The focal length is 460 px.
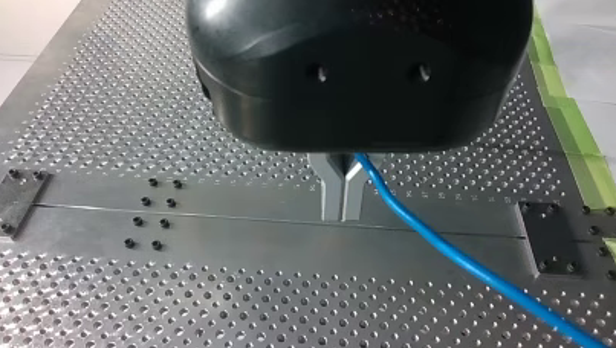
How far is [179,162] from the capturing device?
1.971 ft

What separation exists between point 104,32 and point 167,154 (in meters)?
0.327

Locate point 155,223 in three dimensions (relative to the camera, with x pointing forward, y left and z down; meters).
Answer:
(0.535, 0.176, 0.057)

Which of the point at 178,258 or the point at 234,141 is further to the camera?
the point at 234,141

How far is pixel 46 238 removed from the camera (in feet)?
1.700

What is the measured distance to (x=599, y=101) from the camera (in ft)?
2.313

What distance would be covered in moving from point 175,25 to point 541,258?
0.676m

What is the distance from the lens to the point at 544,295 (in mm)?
487

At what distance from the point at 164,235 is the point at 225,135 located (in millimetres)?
175

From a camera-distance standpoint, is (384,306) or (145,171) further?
(145,171)

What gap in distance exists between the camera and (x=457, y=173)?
600 millimetres

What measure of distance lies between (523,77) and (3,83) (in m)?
0.799

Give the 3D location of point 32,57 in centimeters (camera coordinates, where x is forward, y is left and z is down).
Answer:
(75.2, 44.1, -18.7)

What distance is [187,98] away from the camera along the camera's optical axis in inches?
27.08

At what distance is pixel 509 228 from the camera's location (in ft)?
1.782

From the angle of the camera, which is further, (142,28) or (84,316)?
(142,28)

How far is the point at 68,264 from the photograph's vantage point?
1.630ft
